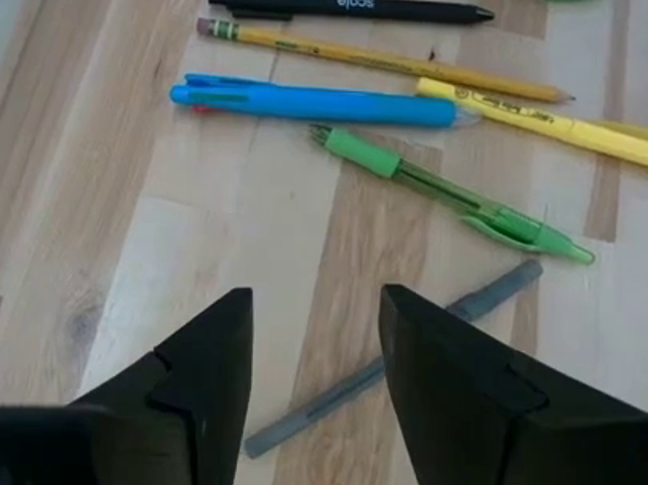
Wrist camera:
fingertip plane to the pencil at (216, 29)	18 cm
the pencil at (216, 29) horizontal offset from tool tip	left by 4 cm
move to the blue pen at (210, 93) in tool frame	left by 4 cm / up by 3 cm / forward by 15 cm
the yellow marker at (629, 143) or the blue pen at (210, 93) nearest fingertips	the blue pen
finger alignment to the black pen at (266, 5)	left by 1 cm / up by 7 cm
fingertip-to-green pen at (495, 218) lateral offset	right by 9 cm
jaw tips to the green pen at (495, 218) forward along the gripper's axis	13 cm
